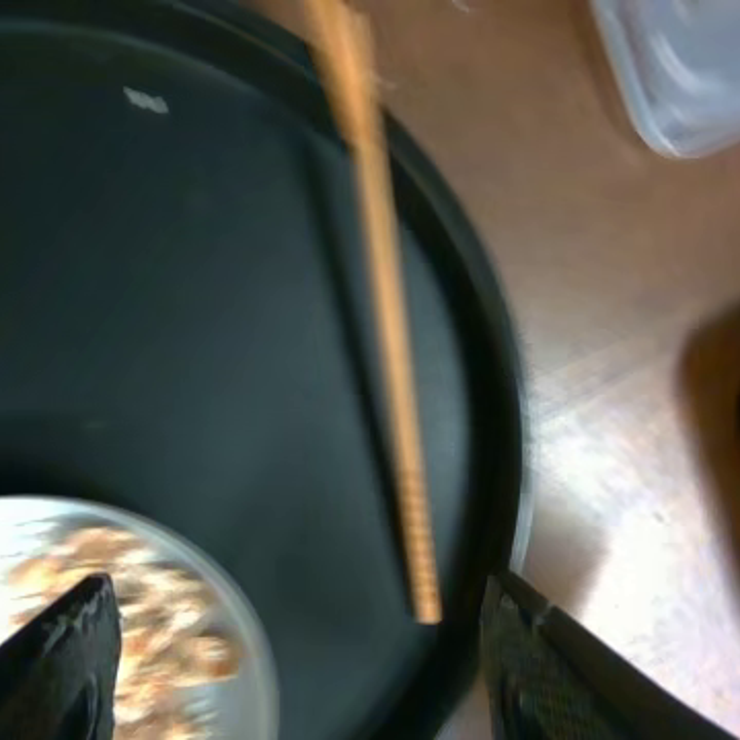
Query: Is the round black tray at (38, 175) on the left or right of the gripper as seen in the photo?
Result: left
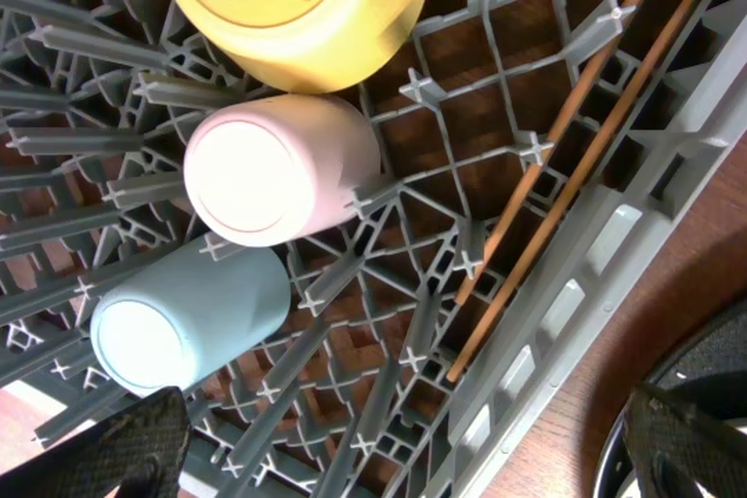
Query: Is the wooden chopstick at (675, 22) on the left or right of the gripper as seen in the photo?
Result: right
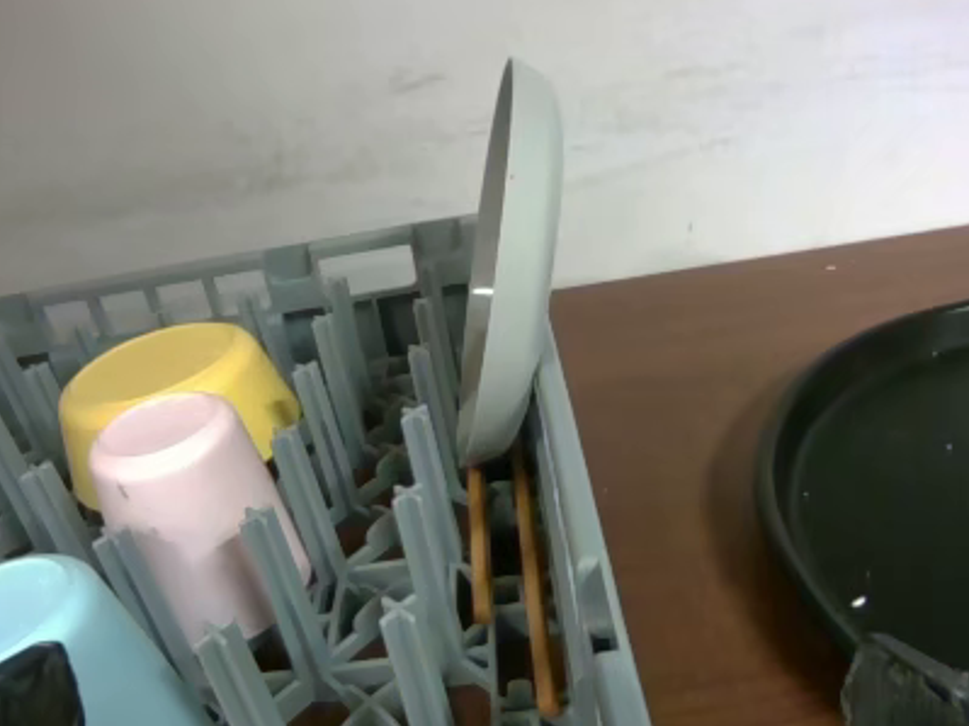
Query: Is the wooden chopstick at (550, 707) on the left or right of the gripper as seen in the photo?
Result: right
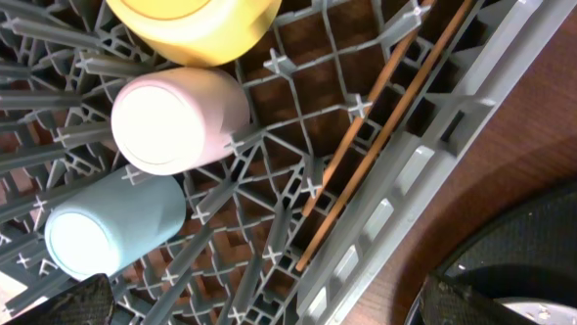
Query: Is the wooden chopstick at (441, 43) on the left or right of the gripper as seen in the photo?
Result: right
